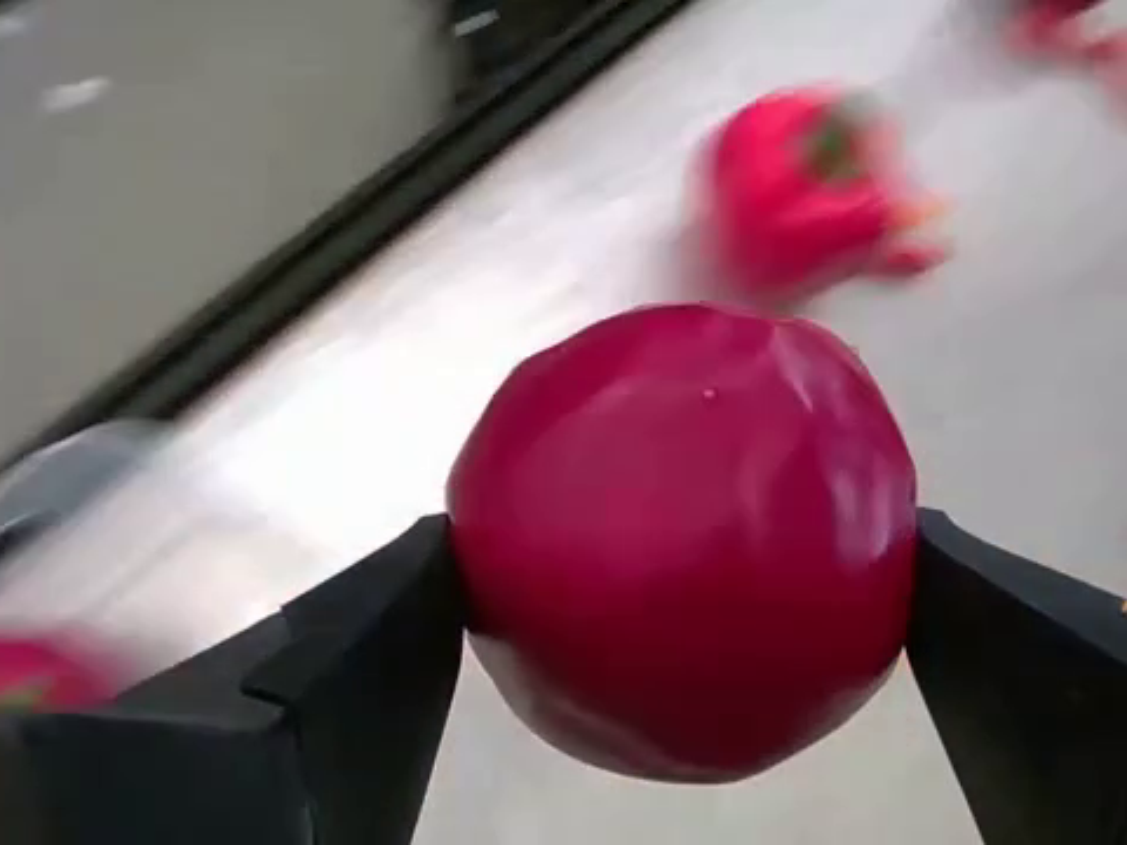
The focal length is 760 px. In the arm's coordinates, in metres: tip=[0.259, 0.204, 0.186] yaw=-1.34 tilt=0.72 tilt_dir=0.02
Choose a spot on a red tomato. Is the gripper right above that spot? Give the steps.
Red tomato: at (682, 538)
Going straight down, the gripper lands at: (682, 562)
Error right in the picture: about -0.008 m
Error up in the picture: about -0.002 m
Picture right, in the arm's axes = (cos(yaw), sin(yaw)) = (cos(-1.34), sin(-1.34)) = (0.229, -0.973)
Picture up, in the arm's axes = (-sin(yaw), cos(yaw)) = (0.973, 0.229)
Move = error right * picture right + error up * picture up = -0.008 * (0.229, -0.973) + (-0.002) * (0.973, 0.229) = (-0.004, 0.007) m
New position = tip + move = (0.259, 0.204) + (-0.004, 0.007) = (0.255, 0.211) m
Length of the move = sqrt((-0.004)^2 + 0.007^2) = 0.008 m
Lined up (within 0.02 m)? 0.008 < 0.02, so yes
